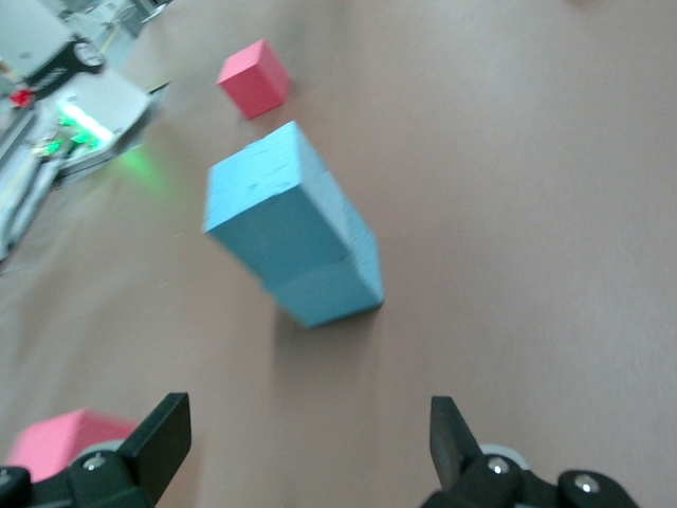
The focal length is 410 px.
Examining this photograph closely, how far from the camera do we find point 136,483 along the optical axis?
11.1 cm

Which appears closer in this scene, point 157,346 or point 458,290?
point 458,290

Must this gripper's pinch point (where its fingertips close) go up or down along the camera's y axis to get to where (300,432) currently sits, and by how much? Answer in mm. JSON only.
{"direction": "down", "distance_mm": 52}

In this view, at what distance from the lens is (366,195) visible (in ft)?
1.141

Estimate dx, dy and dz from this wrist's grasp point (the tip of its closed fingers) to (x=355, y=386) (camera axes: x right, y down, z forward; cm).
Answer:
(2.0, 2.3, 9.4)

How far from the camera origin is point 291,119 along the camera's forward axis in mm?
475

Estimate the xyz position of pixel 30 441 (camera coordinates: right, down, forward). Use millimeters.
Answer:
(-205, 123, 268)

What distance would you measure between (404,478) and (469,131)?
0.258m

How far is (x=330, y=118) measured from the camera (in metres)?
0.438

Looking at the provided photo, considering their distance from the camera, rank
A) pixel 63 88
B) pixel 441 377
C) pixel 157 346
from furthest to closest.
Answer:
pixel 63 88 > pixel 157 346 > pixel 441 377

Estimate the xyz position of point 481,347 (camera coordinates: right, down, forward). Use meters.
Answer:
(0.081, 0.053, 0.235)

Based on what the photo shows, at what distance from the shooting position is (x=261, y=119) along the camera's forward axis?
0.509 meters

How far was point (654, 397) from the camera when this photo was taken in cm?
18.6

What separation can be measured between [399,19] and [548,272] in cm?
38.6

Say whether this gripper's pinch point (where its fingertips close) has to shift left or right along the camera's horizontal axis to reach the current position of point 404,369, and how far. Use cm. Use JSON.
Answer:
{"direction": "right", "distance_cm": 4.9}

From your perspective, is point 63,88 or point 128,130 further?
point 128,130

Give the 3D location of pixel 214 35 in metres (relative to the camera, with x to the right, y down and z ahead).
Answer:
(-0.246, -0.427, 0.787)

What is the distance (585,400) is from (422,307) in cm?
10.2

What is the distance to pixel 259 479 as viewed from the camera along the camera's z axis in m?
0.254

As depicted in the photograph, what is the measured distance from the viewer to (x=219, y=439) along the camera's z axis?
28.4cm

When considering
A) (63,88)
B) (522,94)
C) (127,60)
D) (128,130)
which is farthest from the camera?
(127,60)

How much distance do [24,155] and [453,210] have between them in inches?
32.85

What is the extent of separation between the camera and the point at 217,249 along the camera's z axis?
405 mm

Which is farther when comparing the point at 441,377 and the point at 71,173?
the point at 71,173

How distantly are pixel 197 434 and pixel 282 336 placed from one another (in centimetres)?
9.3

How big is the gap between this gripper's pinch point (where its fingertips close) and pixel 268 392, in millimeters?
134

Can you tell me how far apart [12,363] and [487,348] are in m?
0.525
